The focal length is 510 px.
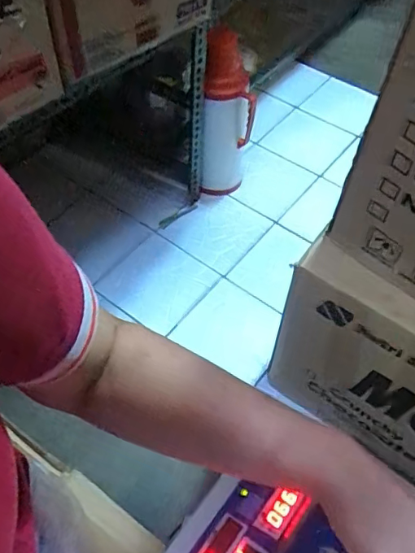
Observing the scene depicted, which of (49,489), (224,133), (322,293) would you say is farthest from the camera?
(224,133)

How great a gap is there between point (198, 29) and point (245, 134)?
29.3cm

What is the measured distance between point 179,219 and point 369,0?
0.769 meters

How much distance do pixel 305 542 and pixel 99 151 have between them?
3.647ft

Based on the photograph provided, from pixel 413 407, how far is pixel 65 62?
663mm

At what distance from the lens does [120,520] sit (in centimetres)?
55.3

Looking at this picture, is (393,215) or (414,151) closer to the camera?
(414,151)

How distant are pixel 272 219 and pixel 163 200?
0.877 ft

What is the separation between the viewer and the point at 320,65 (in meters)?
1.518

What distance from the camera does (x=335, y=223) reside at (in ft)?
2.155

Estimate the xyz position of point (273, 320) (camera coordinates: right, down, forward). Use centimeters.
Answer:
(14.3, 9.4, 110.6)

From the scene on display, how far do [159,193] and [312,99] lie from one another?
54.3cm

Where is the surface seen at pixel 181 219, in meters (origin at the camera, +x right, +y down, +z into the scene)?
(-0.060, -0.136, 1.202)

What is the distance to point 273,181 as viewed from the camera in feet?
4.148

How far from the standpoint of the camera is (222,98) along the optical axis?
1.017m

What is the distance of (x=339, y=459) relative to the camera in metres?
0.312

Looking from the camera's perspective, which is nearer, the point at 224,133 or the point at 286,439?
the point at 286,439

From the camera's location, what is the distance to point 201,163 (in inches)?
45.01

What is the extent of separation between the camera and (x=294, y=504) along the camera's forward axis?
1.627 ft

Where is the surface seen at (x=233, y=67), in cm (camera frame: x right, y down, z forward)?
(5.2, -42.3, 101.9)

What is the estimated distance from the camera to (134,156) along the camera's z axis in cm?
130.2

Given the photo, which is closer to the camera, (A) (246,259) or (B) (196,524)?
(B) (196,524)

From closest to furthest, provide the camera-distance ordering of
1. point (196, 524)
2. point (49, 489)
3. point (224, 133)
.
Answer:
1. point (49, 489)
2. point (196, 524)
3. point (224, 133)
